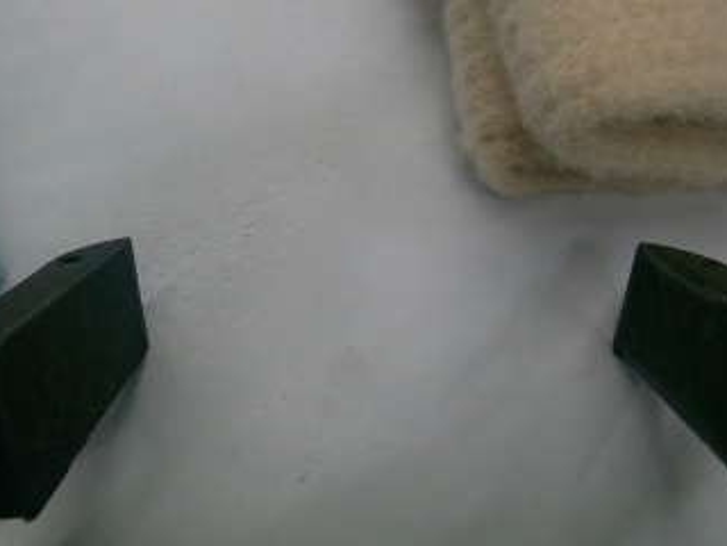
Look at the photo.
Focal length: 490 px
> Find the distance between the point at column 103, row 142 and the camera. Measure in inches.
about 4.5 in
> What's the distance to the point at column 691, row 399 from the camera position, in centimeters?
about 7.3 cm
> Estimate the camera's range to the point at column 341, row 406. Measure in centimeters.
about 9.3 cm
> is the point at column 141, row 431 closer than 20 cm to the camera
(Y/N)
Y
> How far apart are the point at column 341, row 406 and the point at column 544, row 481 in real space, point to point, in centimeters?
about 3.9 cm
